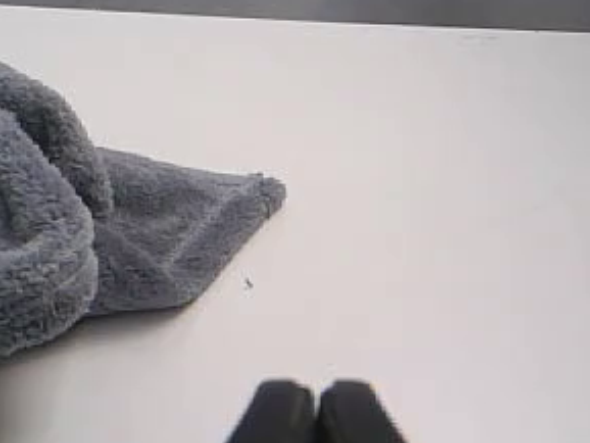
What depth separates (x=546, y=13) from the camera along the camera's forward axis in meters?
1.19

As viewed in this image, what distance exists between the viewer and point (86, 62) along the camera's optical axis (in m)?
0.61

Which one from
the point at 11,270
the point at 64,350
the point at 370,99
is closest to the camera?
the point at 11,270

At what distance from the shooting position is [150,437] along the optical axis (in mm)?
354

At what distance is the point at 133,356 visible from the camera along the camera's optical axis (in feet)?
1.27

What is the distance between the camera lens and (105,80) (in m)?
0.59

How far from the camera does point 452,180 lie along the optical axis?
20.29 inches

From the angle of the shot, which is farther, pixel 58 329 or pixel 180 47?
pixel 180 47

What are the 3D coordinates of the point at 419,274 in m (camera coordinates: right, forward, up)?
(0.055, 0.445, -0.024)

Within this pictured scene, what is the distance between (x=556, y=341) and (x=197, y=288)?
0.15 metres

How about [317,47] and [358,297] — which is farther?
[317,47]

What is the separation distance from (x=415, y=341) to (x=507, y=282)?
63 mm

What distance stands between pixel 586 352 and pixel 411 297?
7.5 centimetres

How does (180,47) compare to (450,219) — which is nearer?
(450,219)

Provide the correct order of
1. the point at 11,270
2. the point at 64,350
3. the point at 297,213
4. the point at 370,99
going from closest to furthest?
the point at 11,270 → the point at 64,350 → the point at 297,213 → the point at 370,99

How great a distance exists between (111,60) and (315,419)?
1.747 feet

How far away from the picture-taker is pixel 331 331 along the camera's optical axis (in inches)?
16.09

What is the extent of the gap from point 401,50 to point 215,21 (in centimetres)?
12.8

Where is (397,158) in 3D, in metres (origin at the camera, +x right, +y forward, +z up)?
(0.054, 0.531, 0.034)

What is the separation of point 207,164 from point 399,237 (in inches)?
4.35

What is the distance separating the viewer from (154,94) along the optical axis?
1.889 feet

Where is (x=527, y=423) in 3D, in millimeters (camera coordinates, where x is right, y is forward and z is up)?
(86, 372, -75)

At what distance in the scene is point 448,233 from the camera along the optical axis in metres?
0.47
